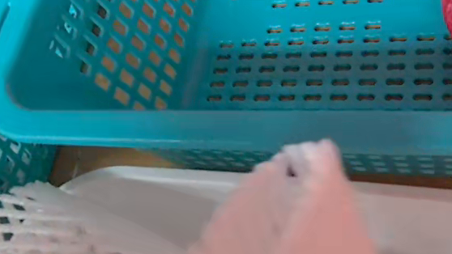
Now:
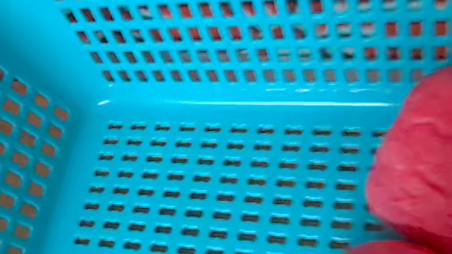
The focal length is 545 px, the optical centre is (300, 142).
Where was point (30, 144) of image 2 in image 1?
out of view
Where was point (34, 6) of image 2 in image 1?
out of view
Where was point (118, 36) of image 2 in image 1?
out of view
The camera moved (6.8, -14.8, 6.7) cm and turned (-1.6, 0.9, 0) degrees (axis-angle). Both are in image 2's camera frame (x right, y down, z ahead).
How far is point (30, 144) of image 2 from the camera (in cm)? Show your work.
Match in image 1: out of view, so can't triangulate
Depth by eye ≈ 28.6 cm
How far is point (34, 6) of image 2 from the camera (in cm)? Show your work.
Match in image 1: out of view, so can't triangulate
Depth by eye ≈ 27.0 cm
